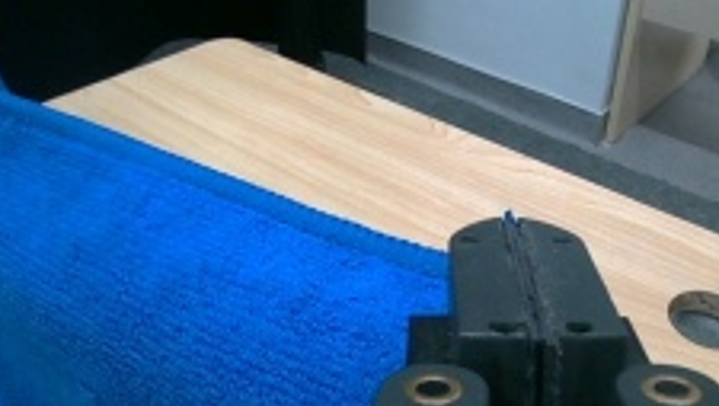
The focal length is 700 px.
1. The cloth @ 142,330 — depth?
Close to 152 millimeters.
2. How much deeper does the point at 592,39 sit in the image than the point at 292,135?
Looks like 981 millimeters.
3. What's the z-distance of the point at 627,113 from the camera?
1673 millimeters, roughly.
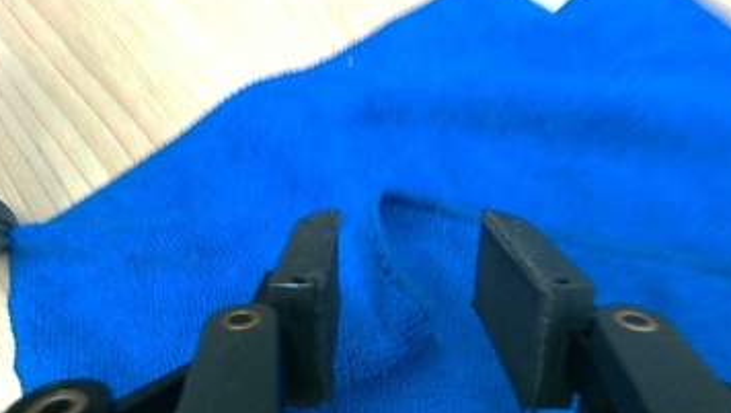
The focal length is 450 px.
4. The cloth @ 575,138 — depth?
Close to 160 millimeters.
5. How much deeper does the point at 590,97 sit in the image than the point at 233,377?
Looks like 109 millimeters.
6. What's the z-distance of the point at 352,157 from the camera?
168 millimeters, roughly.
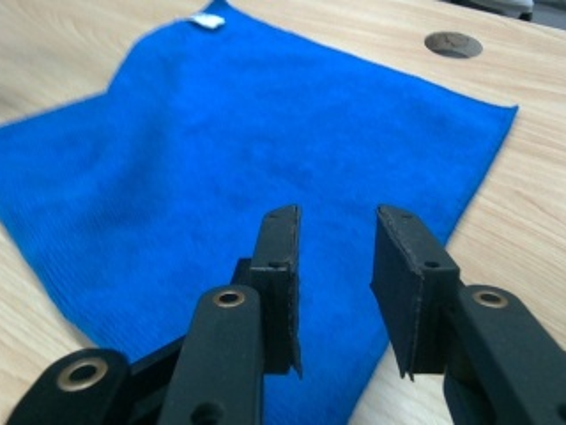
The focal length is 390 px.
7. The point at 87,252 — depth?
Close to 197 millimeters.
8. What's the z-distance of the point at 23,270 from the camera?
194 millimeters, roughly.
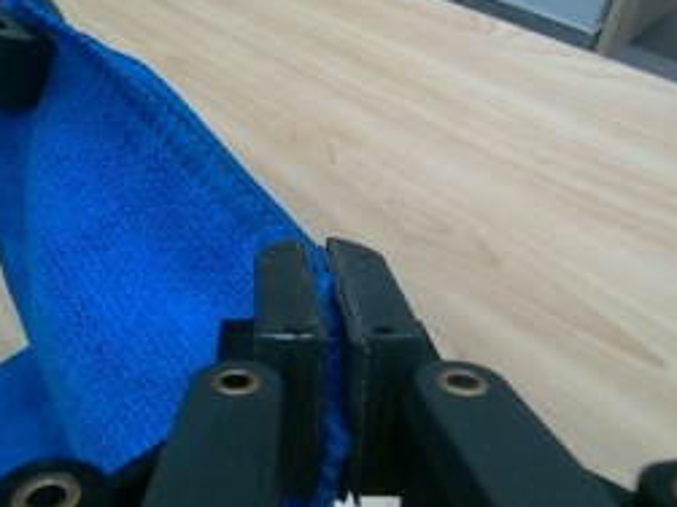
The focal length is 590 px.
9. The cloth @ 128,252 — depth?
Close to 110 millimeters.
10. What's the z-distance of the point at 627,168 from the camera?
313 millimeters, roughly.
